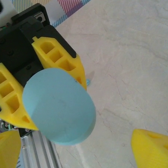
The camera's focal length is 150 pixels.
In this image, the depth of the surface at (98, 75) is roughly 431 millimeters.
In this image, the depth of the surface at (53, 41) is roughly 123 millimeters.
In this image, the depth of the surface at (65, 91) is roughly 97 millimeters.
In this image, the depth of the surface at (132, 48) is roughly 424 millimeters.
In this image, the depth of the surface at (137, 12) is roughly 469 millimeters.
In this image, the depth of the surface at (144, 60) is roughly 394 millimeters.
